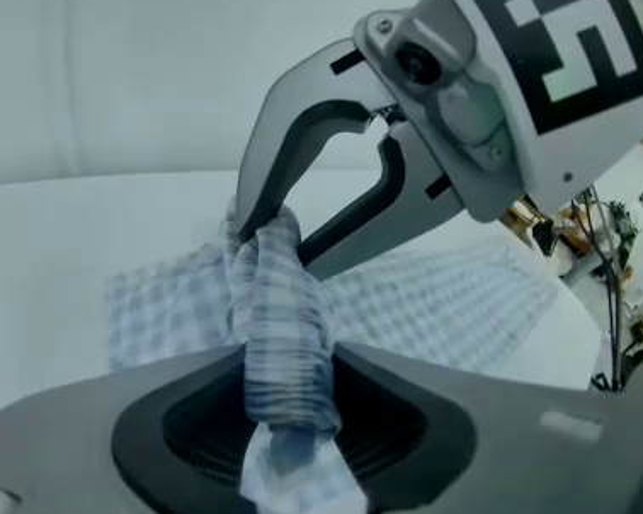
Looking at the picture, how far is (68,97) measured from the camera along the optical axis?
0.232 metres

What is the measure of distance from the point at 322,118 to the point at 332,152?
0.568 m

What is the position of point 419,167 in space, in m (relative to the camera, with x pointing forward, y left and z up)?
(0.103, -0.043, 0.037)

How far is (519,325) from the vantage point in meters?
0.343

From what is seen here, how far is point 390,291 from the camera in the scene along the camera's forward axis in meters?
0.319

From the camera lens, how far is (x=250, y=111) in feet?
1.416

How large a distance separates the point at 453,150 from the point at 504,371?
1.028 ft

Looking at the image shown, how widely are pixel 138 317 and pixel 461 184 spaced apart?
0.262m

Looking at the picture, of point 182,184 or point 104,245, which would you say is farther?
point 182,184

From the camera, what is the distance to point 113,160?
0.347 metres

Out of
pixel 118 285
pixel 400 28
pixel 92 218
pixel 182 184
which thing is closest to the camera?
pixel 400 28

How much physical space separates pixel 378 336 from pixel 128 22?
52.9cm

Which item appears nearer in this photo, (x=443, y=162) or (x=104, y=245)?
(x=443, y=162)

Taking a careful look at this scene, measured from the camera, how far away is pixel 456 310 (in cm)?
33.0

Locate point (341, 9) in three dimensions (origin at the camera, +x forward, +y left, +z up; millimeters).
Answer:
(365, -52, 476)

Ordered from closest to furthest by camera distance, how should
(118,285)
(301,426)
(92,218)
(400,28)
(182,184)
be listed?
(400,28) → (301,426) → (118,285) → (92,218) → (182,184)

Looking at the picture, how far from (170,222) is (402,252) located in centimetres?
32.9

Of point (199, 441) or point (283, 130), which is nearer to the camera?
point (199, 441)

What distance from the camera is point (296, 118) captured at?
0.103 meters

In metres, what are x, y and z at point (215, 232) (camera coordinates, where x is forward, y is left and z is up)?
(0.307, 0.135, 0.029)

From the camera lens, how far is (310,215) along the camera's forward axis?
0.386 meters

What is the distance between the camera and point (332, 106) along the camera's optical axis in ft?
0.331

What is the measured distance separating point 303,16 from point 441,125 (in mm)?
464
